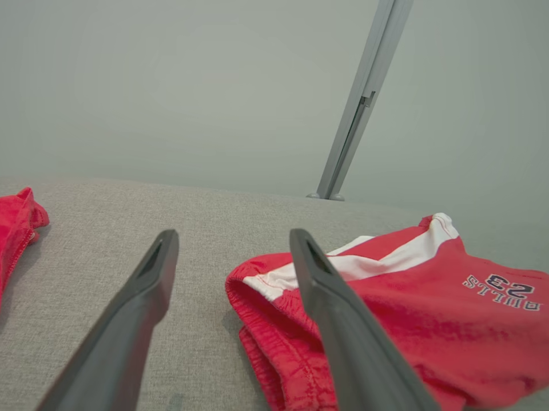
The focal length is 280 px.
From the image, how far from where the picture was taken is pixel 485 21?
2.061ft

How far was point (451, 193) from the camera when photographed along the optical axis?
2.766ft

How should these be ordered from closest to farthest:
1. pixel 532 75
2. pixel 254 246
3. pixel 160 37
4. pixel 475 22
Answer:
1. pixel 254 246
2. pixel 160 37
3. pixel 475 22
4. pixel 532 75

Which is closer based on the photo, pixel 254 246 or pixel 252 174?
pixel 254 246

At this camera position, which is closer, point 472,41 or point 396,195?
point 472,41

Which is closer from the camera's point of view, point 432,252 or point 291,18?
point 432,252

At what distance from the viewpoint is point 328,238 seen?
33.1cm

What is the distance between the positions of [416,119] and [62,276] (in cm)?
76.5

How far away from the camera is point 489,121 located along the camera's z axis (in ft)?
2.452

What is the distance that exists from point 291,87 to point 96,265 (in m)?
0.538

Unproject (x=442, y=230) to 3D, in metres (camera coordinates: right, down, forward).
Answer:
(0.198, 0.031, 0.352)

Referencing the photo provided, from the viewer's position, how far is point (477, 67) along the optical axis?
0.675 m

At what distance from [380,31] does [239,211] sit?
512 millimetres

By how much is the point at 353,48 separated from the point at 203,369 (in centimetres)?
64.6

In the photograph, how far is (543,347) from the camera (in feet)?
0.677

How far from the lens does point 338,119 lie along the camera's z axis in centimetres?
67.7

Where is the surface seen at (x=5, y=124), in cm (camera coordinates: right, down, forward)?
(-57.6, -17.9, 53.0)

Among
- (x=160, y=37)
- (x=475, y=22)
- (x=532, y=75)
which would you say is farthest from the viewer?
(x=532, y=75)

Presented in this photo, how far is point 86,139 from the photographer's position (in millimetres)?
582

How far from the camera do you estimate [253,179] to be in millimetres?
710

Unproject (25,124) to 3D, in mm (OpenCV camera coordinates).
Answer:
(-534, -177, 540)

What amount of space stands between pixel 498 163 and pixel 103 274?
0.972 meters

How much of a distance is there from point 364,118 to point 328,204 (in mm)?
354
